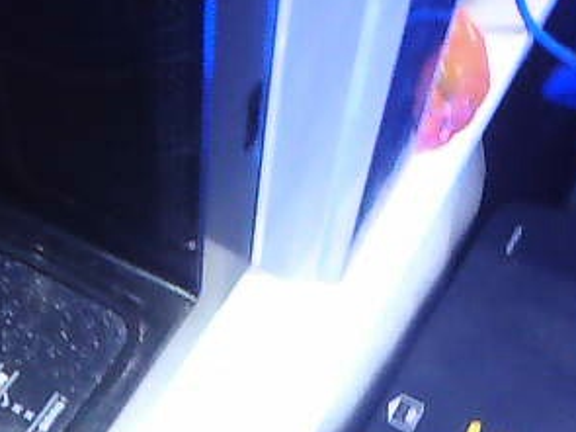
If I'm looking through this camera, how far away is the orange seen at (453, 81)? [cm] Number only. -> 40.8
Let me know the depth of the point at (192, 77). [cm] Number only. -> 24.1
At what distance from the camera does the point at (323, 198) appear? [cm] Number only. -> 31.9
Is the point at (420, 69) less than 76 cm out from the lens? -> Yes
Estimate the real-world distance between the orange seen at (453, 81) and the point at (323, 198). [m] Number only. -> 0.120
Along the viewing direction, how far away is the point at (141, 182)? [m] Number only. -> 0.279
